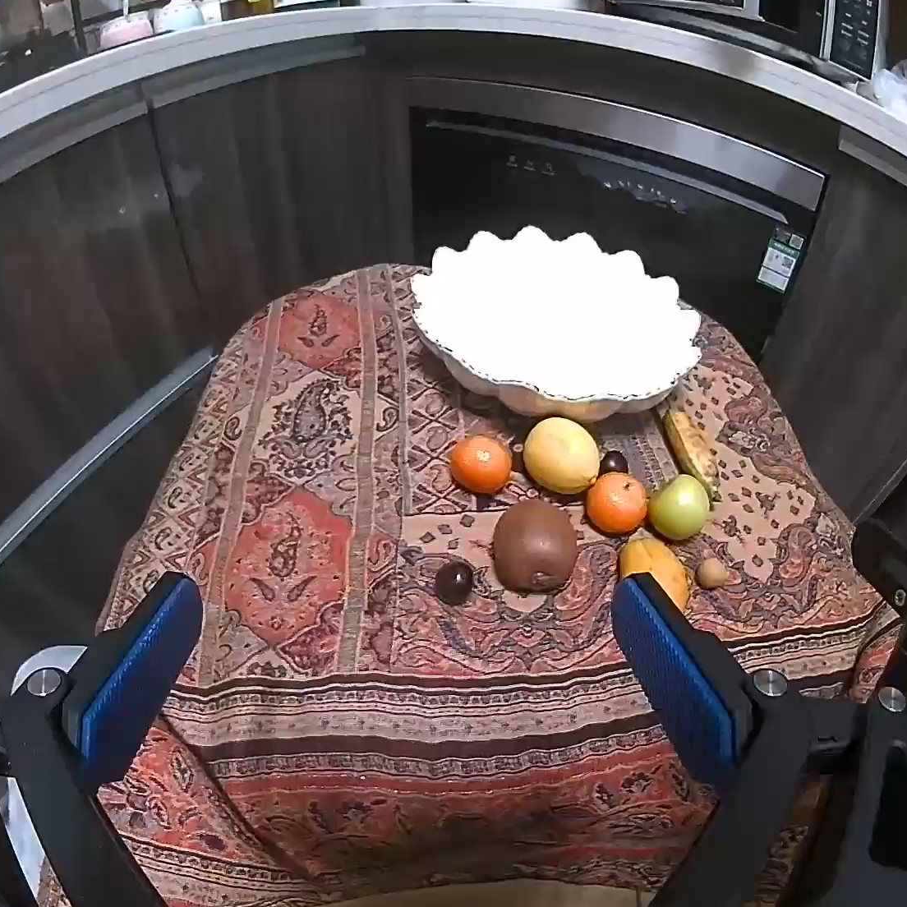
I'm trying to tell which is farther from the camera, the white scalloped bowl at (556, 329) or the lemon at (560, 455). the white scalloped bowl
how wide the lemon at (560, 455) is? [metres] ~0.060 m
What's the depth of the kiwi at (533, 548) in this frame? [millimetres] ~309 mm
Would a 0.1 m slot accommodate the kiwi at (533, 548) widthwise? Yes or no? yes
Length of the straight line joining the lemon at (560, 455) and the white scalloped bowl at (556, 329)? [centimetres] ~21.3 cm
